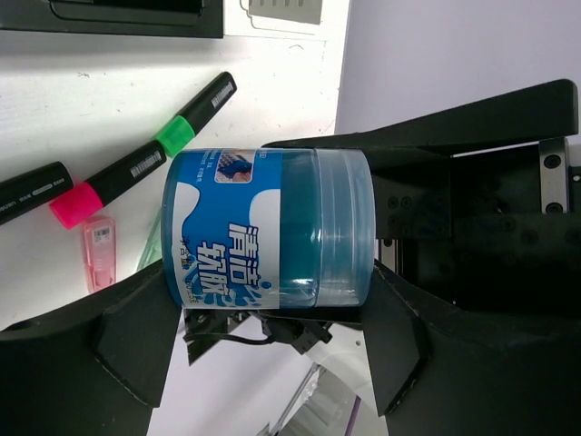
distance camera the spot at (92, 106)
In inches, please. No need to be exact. 11 inches
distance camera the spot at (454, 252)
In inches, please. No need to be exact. 7 inches
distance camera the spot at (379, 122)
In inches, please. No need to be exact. 24 inches
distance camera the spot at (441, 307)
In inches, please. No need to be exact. 3 inches
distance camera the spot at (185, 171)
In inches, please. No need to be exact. 5 inches
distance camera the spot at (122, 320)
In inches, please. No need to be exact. 4 inches
